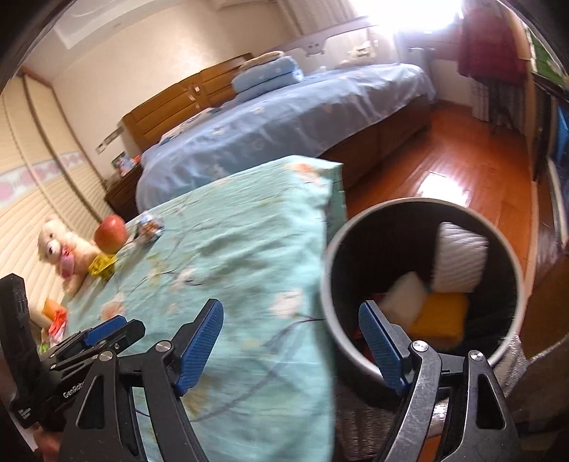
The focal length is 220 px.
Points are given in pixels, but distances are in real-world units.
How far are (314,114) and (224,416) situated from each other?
2.603 ft

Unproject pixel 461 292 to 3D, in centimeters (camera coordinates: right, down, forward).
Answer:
(20.2, 5.7, 19.4)

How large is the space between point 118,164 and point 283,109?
206.6 cm

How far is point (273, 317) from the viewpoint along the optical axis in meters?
0.16

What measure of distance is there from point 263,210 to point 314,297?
0.13 m

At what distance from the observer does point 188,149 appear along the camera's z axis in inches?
21.82

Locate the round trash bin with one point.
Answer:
(329, 263)

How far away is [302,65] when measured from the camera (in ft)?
5.59

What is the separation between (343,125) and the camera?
0.74m

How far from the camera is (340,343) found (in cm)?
14.8

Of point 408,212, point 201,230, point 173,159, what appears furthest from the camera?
point 173,159

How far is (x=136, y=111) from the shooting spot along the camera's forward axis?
1.62 meters

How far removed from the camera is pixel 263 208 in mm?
272

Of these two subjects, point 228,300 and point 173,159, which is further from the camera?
point 173,159

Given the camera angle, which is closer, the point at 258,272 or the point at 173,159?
the point at 258,272

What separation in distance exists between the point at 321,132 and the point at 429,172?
2.179 feet

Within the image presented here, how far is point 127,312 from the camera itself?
23.7cm

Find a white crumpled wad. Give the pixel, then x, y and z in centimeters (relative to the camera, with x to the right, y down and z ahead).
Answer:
(461, 256), at (17.6, 1.2, 17.4)

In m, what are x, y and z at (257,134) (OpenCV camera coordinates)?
(-0.095, -0.325, 0.589)
